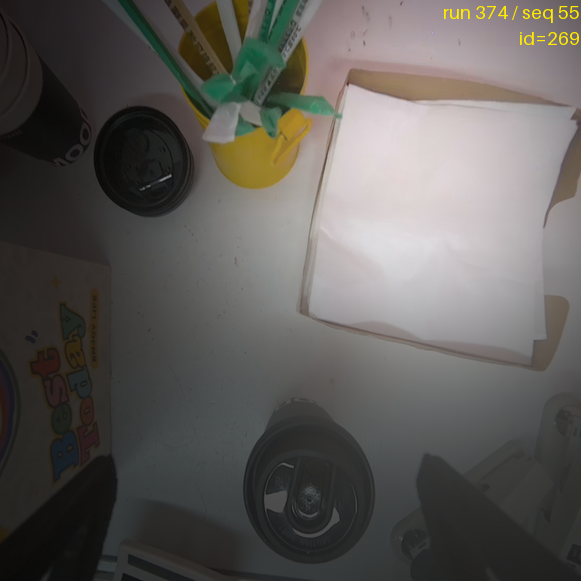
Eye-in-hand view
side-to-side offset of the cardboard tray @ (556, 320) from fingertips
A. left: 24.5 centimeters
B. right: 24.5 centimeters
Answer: B.
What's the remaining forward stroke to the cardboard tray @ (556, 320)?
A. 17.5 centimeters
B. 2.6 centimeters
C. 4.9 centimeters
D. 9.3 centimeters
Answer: A.
